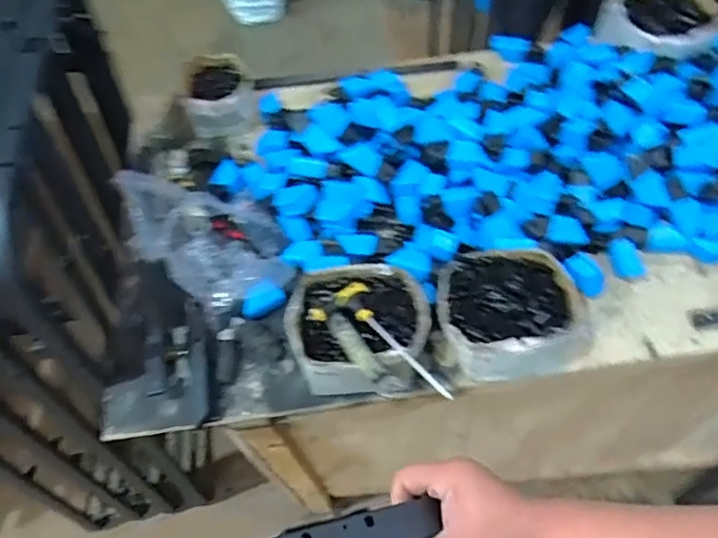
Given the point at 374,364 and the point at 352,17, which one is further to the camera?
the point at 352,17

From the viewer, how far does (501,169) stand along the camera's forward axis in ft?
2.726

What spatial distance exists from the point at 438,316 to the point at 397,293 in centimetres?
5.9

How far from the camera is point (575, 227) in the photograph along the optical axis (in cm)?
79.5

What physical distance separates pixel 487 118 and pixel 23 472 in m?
0.960

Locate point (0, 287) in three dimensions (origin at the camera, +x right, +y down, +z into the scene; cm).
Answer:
(-34.4, 1.8, 56.5)

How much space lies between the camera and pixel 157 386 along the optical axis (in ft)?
2.452

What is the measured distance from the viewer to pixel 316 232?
2.832 feet

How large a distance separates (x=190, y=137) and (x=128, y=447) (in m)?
0.713

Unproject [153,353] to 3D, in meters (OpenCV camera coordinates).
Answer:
(-0.271, 0.112, 0.775)

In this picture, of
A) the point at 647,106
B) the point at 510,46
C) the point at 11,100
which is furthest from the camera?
the point at 510,46

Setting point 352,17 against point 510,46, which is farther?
point 352,17

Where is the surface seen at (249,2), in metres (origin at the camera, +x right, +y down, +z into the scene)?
(-0.473, -1.155, 2.551)

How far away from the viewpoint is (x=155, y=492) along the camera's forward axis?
4.392 feet

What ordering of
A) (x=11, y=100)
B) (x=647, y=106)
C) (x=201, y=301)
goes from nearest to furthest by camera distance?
(x=11, y=100) < (x=201, y=301) < (x=647, y=106)

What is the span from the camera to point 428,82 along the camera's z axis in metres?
1.090

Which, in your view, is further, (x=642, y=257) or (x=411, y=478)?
(x=642, y=257)

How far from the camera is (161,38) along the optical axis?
222.7 centimetres

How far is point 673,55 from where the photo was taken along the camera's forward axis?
0.999 meters

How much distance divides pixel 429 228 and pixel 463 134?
15.0 centimetres

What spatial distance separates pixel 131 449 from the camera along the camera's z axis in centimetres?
130.2

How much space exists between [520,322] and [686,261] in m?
0.293

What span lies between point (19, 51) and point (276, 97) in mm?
440
